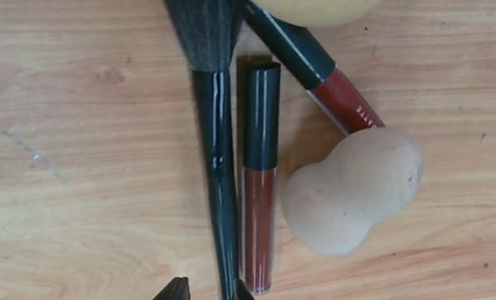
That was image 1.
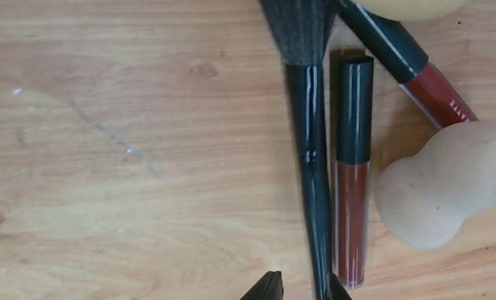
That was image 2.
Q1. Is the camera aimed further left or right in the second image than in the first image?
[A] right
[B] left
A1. B

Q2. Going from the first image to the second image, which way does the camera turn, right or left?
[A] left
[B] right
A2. A

